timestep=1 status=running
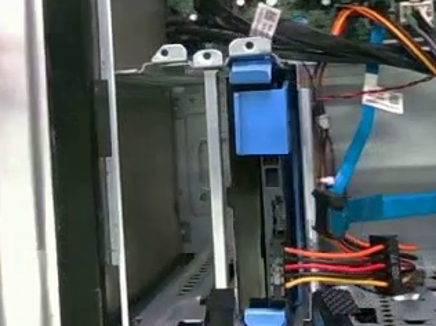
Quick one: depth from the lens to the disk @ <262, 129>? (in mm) 221
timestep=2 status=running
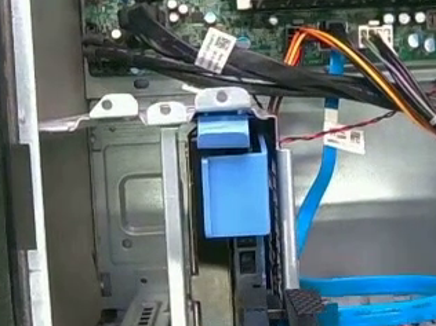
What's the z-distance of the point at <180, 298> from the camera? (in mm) 183
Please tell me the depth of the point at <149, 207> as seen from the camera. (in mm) 332
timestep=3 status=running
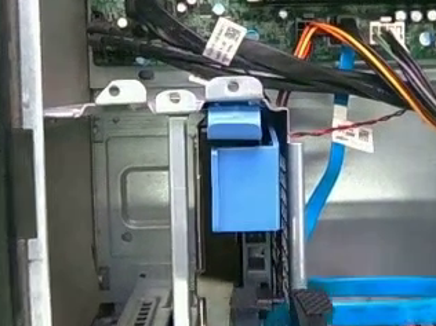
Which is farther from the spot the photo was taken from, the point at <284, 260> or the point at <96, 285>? point at <96, 285>
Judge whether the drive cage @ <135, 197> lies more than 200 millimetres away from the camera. Yes.
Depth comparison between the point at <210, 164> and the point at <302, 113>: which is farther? point at <302, 113>
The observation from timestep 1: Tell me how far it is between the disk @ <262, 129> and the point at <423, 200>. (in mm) 67
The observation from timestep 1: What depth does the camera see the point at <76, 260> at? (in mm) 227
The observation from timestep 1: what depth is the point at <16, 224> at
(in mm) 431
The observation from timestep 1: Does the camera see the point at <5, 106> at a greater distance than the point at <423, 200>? Yes.
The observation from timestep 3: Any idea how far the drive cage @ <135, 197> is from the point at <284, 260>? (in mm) 158
